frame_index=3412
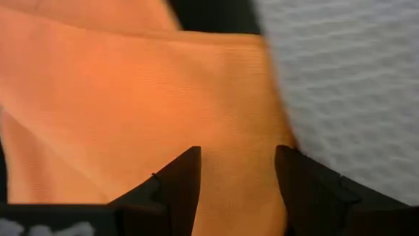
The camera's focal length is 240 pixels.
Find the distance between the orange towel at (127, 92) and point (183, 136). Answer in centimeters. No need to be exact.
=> 5 cm
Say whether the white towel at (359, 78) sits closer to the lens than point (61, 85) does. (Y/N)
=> Y
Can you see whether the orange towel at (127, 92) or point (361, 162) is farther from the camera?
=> the orange towel at (127, 92)
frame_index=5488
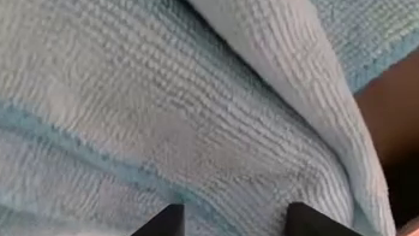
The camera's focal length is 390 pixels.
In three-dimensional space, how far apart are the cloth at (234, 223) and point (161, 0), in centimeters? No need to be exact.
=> 6 cm
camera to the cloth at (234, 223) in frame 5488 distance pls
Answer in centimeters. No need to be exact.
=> 11 cm
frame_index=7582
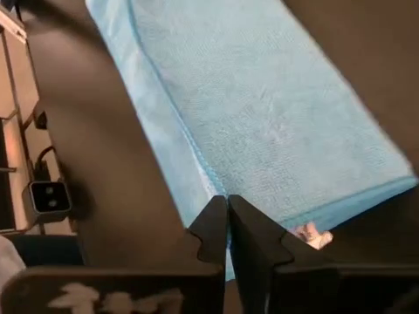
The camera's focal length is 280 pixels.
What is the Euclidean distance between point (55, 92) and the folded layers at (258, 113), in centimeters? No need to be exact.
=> 32 cm
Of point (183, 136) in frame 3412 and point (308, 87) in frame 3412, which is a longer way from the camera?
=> point (183, 136) in frame 3412
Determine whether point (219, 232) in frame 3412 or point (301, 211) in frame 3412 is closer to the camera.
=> point (301, 211) in frame 3412
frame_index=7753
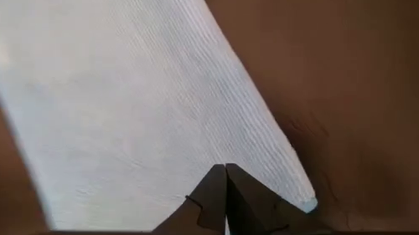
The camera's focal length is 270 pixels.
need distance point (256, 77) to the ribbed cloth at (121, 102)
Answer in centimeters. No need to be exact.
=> 8 cm
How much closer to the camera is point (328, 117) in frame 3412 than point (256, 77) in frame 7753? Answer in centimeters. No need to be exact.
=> 5 cm
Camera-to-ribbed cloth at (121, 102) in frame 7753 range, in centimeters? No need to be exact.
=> 16 cm
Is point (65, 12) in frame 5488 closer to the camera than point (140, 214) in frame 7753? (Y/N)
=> Y
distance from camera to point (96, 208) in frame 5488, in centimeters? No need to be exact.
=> 11 cm
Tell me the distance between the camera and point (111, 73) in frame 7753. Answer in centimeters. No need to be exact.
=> 16 cm
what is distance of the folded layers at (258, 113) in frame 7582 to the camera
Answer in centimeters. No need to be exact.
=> 20 cm
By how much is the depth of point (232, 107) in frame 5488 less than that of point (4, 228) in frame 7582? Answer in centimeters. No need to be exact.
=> 192 cm
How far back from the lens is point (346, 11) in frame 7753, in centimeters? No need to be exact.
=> 14 cm
